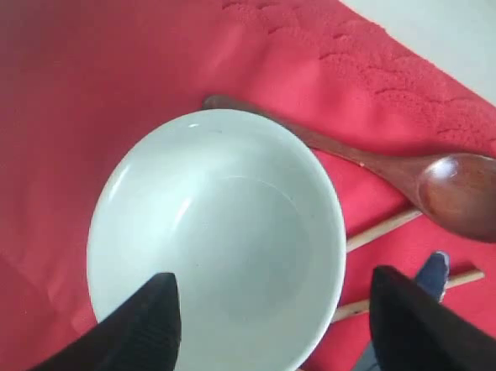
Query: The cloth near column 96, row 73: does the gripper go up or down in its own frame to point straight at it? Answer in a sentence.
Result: The gripper should go up.
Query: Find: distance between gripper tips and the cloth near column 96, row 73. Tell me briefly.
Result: 22.0cm, roughly.
